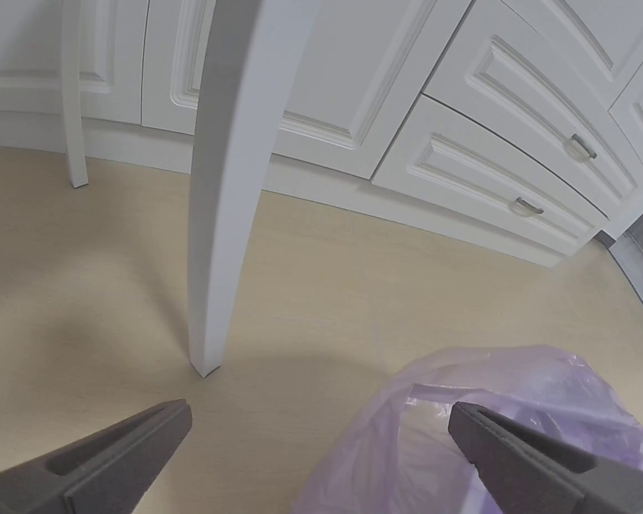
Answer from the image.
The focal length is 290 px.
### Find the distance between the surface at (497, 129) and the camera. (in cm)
43.8

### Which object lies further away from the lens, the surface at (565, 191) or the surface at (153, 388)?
surface at (565, 191)

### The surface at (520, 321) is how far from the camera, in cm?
56.8

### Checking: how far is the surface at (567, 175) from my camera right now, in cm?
51.5

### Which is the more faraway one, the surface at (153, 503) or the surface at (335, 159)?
surface at (335, 159)

